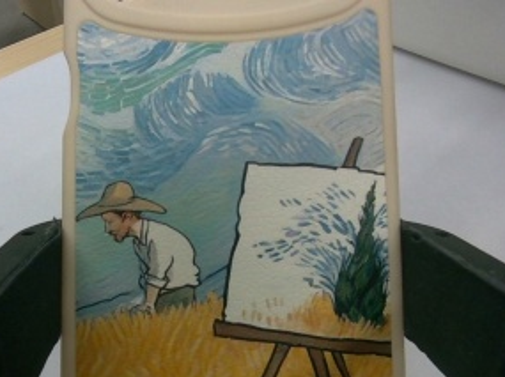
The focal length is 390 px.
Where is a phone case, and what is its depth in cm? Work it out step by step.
Location: (227, 176)
Edge pixels: (62, 212), (397, 212)
Span in the image = 397 − 62 = 335 px
Real span ≈ 7.2 cm
Depth = focal length × real span / span in the image = 390 × 7.2 / 335 = 8.4 cm
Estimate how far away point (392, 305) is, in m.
0.082
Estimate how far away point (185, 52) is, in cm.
8.5
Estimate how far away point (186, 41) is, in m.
0.085
